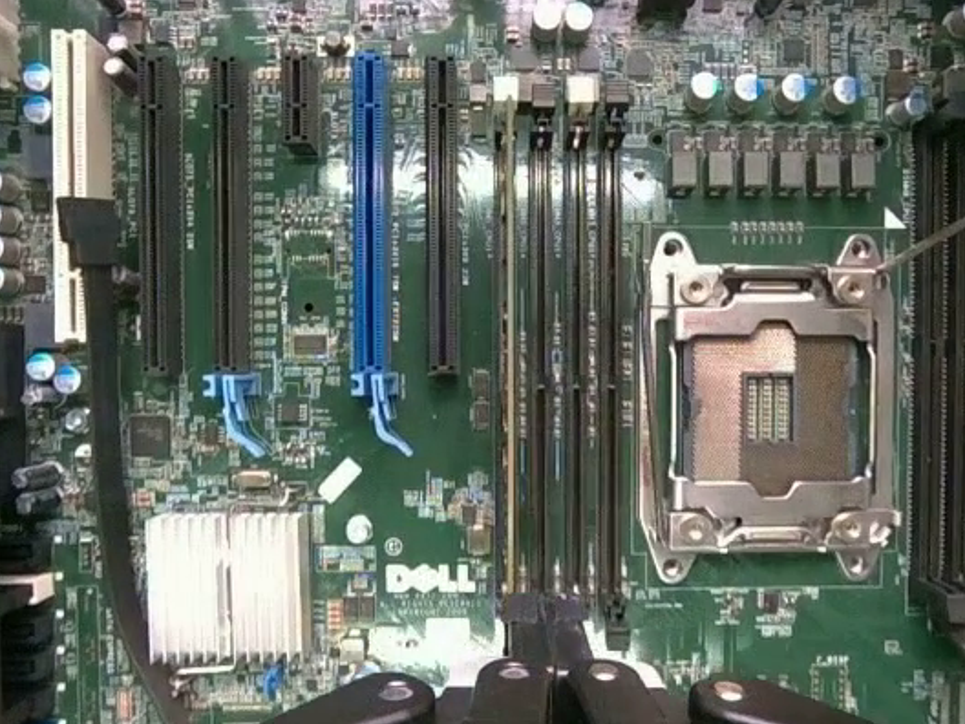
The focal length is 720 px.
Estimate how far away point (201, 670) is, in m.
0.209
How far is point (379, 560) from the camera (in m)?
0.214
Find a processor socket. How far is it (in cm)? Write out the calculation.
Location: (766, 368)
Edges: (765, 267), (771, 551)
Span in pixels = √((771 - 765)² + (551 - 267)²) = 284 px
Physical span ≈ 8.3 cm
Distance from the camera = focal length · physical span / span in pixels = 720 · 8.3 / 284 = 21.0 cm
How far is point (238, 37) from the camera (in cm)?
21.1
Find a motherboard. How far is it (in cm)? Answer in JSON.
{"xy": [505, 304], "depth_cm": 21.2}
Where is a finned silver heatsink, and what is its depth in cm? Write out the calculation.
Location: (225, 571)
Edges: (146, 589), (309, 585)
Span in pixels = √((309 - 146)² + (589 - 585)²) = 163 px
Physical span ≈ 4.6 cm
Distance from the camera = focal length · physical span / span in pixels = 720 · 4.6 / 163 = 20.3 cm
